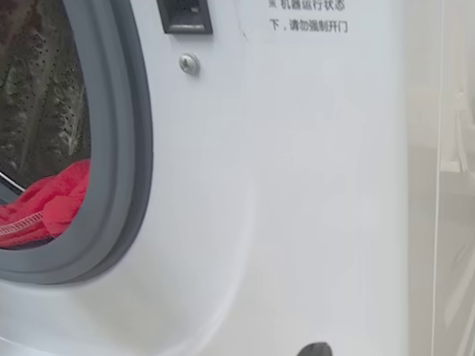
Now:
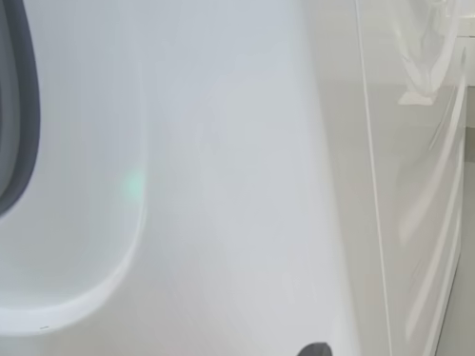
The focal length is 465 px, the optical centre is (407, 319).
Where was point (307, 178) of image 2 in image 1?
[390, 287]
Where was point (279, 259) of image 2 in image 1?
[351, 347]
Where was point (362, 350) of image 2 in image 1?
out of view
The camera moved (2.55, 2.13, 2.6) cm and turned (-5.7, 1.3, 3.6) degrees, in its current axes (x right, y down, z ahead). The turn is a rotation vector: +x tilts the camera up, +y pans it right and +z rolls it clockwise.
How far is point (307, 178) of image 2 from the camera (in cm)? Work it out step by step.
In image 1: (390, 287)
Lens distortion: small
Corrected for the turn = (390, 287) rotated by (5.7, -1.3, -3.6) degrees = (376, 241)
Parallax in x = 376 - 307 = 69 px
Pixels from centre = 376 - 407 = -31 px
Depth = (focal length * move right - pixels from centre * move ahead) / parallax = (465 * 2.55 - (-31) * 2.6) / 69 = (1185.75 - (-80.6)) / 69 = 1266.35 / 69 = 18.4 cm
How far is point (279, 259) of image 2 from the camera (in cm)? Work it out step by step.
In image 1: (351, 347)
Lens distortion: small
Corrected for the turn = (351, 347) rotated by (5.7, -1.3, -3.6) degrees = (341, 305)
Parallax in x = 341 - 279 = 62 px
Pixels from centre = 341 - 407 = -66 px
Depth = (focal length * move right - pixels from centre * move ahead) / parallax = (465 * 2.55 - (-66) * 2.6) / 62 = (1185.75 - (-171.6)) / 62 = 1357.35 / 62 = 21.9 cm
